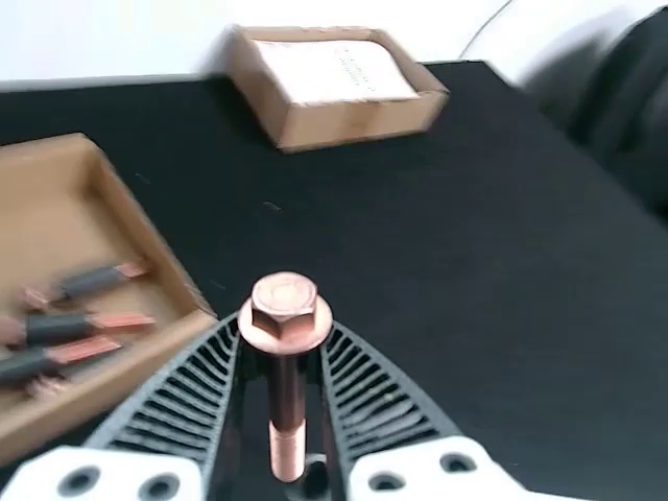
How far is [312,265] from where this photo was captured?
357 mm

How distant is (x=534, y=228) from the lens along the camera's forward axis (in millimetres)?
483

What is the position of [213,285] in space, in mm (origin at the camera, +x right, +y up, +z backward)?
(-74, -28, -316)

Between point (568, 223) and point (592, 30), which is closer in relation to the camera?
point (568, 223)

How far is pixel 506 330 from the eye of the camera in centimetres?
38.4

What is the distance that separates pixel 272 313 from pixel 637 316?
1.515 feet

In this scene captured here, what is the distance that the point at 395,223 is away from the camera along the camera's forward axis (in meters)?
0.415

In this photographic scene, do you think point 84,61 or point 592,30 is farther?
point 592,30

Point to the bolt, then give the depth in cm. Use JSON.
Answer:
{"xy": [284, 386], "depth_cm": 11.9}

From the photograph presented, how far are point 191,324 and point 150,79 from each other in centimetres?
24.5

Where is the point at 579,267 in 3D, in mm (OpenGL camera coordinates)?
(250, -24, -466)

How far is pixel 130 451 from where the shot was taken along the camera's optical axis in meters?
0.080

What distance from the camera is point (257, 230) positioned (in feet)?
1.171

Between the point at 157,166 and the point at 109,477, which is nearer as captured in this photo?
the point at 109,477

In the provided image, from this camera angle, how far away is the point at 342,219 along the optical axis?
0.397 m

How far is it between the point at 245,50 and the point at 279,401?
1.111ft

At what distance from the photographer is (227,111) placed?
418mm

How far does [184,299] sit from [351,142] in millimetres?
251
